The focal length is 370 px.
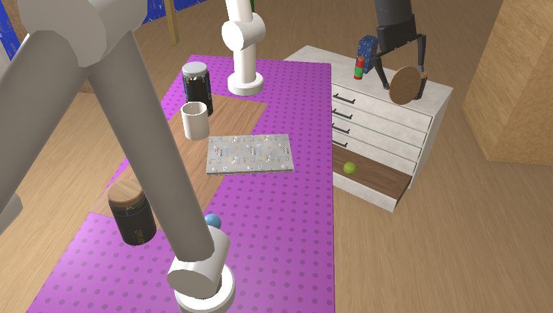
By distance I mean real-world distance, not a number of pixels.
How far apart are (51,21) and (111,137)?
6.794 ft

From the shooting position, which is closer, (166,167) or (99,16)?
(99,16)

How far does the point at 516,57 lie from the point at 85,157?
7.721ft

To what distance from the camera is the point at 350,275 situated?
155.3 cm

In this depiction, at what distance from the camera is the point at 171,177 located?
46.8 cm

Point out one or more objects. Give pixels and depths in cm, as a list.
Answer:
- book (249,154): 96.1 cm
- jar (132,212): 68.7 cm
- mug (195,122): 98.1 cm
- coaster (404,85): 86.8 cm

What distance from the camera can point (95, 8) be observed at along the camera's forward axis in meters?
0.314

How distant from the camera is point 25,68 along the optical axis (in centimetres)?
33.7

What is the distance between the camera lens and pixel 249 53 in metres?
1.133

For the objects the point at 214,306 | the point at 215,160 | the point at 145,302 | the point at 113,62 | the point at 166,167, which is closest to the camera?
the point at 113,62

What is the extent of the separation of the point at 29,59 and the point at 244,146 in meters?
0.668

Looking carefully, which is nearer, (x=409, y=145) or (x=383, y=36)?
(x=383, y=36)

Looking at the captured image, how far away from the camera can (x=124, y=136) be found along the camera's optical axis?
41.9 cm

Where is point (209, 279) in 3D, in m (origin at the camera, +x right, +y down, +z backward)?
(-0.100, 0.183, -0.559)

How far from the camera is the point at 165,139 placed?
17.51 inches

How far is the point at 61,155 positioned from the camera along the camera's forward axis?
6.907 ft

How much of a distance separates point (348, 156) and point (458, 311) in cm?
95.1

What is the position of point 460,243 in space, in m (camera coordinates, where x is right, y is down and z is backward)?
(0.829, 0.392, -1.687)
